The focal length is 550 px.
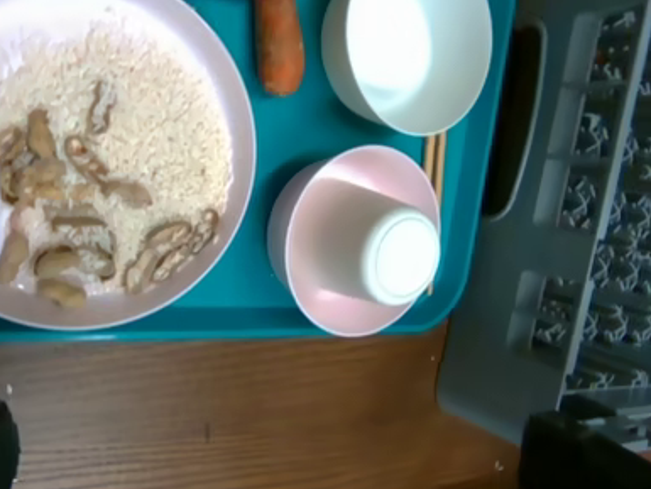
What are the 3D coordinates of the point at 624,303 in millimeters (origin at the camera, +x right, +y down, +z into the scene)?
(304, 60, 594)

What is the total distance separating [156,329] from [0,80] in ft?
0.51

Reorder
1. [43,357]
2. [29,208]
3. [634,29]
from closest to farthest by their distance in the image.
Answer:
[29,208] < [43,357] < [634,29]

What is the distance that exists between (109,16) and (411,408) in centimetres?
36.9

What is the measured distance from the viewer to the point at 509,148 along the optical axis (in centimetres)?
44.8

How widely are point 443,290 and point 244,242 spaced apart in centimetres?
18.2

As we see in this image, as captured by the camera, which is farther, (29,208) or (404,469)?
(404,469)

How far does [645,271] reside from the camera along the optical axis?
60.5 cm

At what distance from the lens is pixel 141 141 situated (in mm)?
292

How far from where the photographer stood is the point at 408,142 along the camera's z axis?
0.41 meters

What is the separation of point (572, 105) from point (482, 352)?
19.8 cm

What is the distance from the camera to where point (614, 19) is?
39.7cm

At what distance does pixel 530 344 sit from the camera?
1.404 ft

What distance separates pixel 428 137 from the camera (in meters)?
0.42

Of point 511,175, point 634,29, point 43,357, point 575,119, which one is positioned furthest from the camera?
point 511,175

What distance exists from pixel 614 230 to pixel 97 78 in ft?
1.63

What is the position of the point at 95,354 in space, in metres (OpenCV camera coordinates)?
(-0.136, 0.065, 0.312)

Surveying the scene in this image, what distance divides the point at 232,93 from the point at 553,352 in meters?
0.29

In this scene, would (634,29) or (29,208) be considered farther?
(634,29)

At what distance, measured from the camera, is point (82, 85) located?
0.882 feet

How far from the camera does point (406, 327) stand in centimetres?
42.4

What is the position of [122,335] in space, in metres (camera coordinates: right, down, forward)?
(-0.115, 0.052, 0.302)

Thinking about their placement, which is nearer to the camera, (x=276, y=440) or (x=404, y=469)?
(x=276, y=440)
